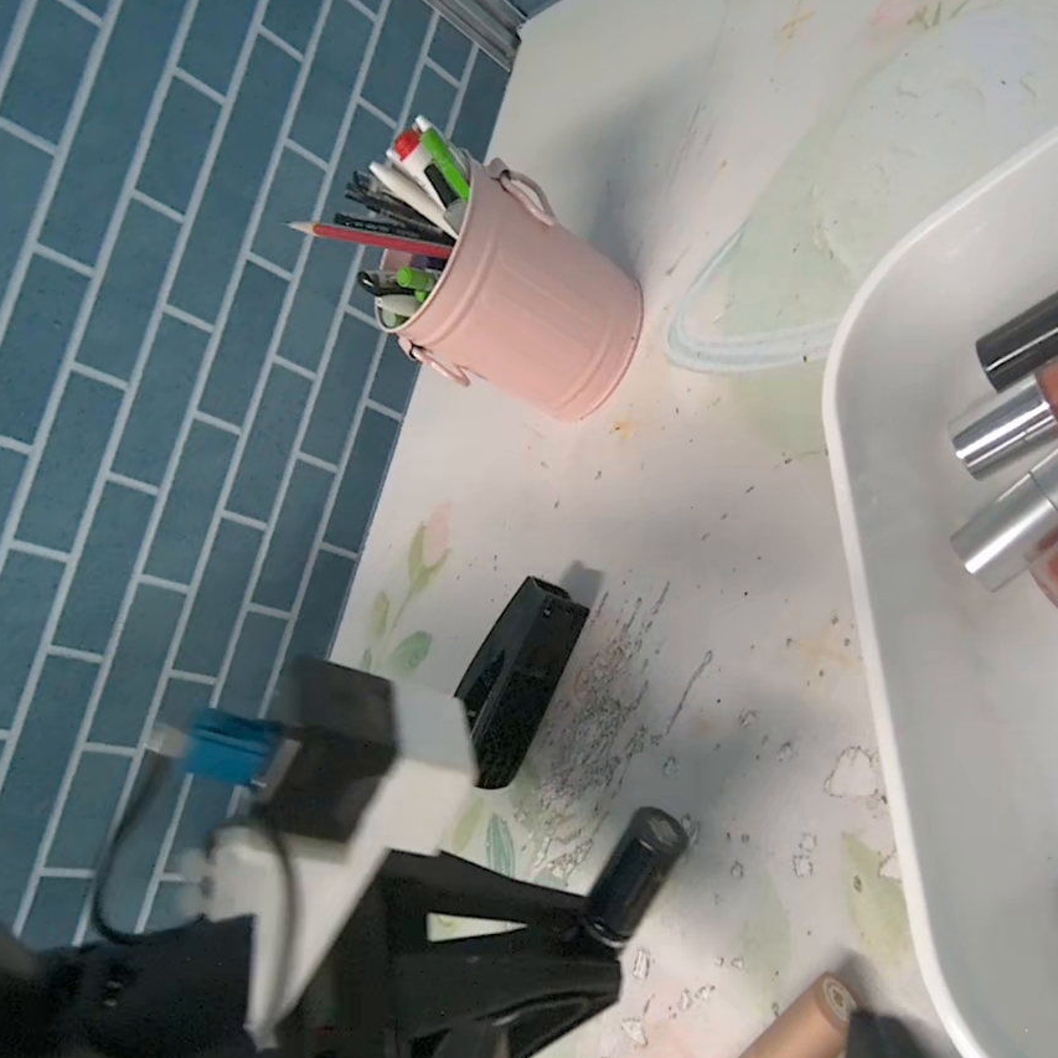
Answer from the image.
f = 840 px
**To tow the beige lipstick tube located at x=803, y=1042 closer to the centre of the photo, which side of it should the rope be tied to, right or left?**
left

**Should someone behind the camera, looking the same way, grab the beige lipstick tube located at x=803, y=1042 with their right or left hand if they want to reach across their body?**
left

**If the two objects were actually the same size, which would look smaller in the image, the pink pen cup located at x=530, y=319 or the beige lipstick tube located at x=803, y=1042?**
the pink pen cup

